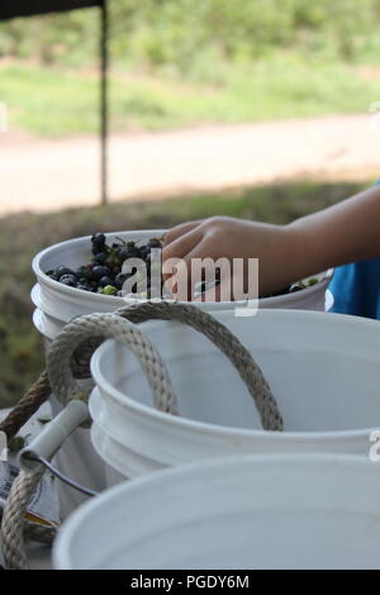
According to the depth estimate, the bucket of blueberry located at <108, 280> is 1.39 m from the camera.
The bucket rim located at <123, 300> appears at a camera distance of 1.28 m.
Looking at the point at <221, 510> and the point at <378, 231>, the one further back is the point at <378, 231>.
